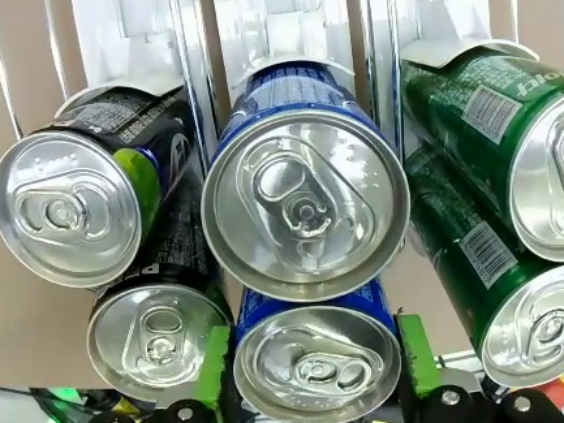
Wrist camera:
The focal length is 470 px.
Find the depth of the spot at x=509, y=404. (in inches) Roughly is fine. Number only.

4

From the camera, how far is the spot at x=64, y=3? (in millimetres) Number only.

217

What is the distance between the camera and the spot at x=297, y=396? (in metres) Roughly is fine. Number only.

0.13

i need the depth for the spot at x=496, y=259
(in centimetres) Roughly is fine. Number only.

14

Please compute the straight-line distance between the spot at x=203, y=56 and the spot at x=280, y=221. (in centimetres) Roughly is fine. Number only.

14

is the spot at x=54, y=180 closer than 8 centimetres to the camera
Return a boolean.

False

